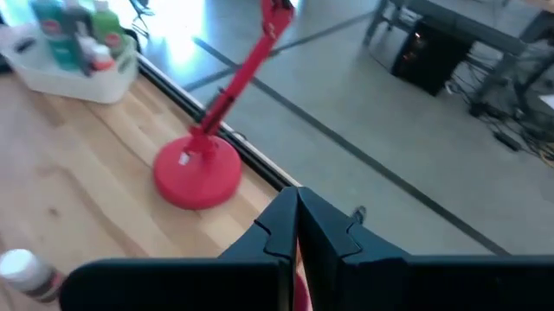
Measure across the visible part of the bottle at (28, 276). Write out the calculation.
Actual span ≈ 3.6 cm
Endpoints: (20, 291), (40, 259)
Span in the image = √((40 - 20)² + (291 - 259)²) = 38 px
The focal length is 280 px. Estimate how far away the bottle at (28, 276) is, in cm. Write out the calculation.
Distance from the camera = focal length · actual span / span in the image = 280 · 3.6 / 38 = 26.5 cm
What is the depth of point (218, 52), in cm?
229.1
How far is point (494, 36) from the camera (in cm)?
207.3
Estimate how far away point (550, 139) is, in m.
2.224
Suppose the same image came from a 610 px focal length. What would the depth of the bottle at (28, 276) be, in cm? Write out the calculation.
Distance from the camera = focal length · actual span / span in the image = 610 · 3.6 / 38 = 57.8 cm
